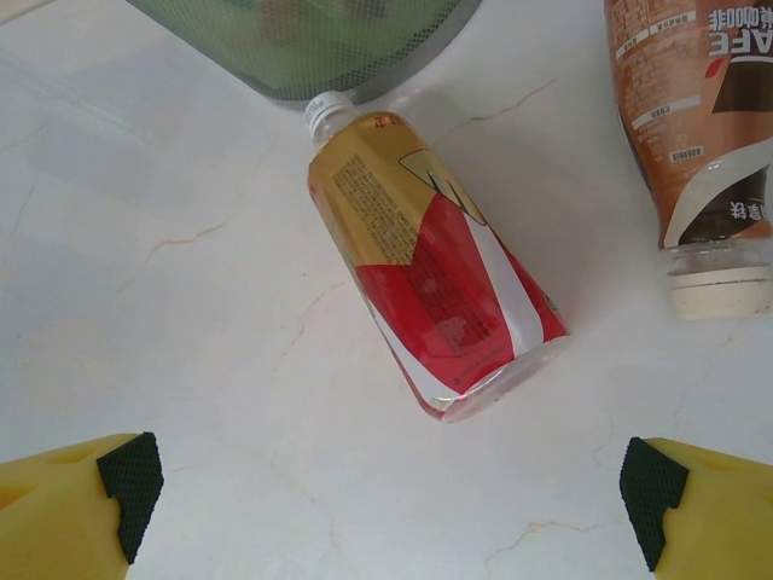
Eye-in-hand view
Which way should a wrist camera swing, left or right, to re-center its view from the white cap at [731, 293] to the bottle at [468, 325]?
Left
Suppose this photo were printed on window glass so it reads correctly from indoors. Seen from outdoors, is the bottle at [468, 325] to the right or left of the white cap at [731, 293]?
Right
